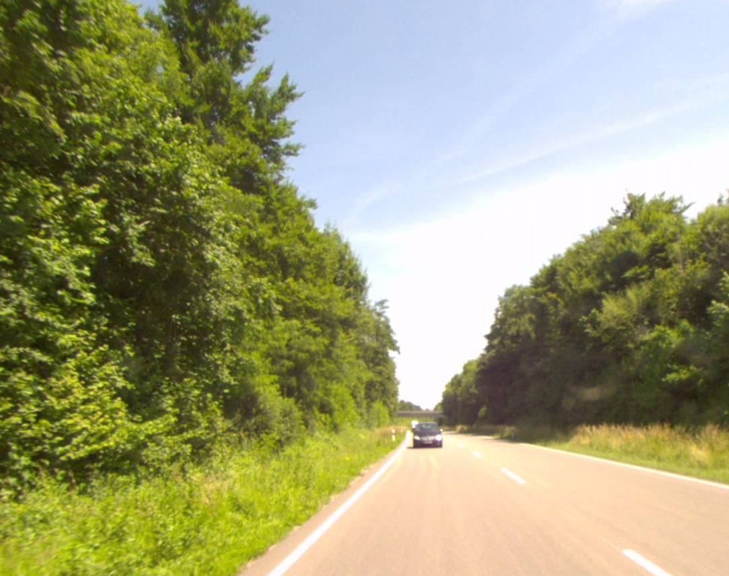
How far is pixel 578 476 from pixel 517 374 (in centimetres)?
6188

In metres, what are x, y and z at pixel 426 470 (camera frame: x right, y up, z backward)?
(2.09, -6.02, -19.55)

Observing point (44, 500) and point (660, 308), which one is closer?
point (44, 500)

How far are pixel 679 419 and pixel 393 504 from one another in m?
19.7

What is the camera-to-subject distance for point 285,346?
2694 centimetres

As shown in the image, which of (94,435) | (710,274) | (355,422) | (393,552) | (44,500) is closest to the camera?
(393,552)

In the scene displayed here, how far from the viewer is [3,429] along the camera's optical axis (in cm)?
952

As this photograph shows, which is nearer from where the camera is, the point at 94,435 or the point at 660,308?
the point at 94,435

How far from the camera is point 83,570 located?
17.5ft

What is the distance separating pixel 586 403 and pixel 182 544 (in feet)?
115

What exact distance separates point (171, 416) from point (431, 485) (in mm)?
6476

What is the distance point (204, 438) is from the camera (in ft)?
51.0

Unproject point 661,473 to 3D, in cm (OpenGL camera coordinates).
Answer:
(800, -486, -1502)

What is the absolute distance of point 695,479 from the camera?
13558 mm

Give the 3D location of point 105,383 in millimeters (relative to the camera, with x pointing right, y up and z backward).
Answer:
(-4848, -1894, -12192)

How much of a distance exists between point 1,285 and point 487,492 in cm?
952

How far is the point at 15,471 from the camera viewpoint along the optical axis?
935 cm

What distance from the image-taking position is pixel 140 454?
13.1m

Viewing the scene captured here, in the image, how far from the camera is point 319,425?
37.0 meters

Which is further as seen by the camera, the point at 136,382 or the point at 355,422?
the point at 355,422

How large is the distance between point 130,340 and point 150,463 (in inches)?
111

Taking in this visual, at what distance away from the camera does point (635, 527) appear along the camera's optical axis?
26.1ft

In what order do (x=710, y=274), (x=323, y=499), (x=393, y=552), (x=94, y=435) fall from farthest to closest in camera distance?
(x=710, y=274), (x=323, y=499), (x=94, y=435), (x=393, y=552)
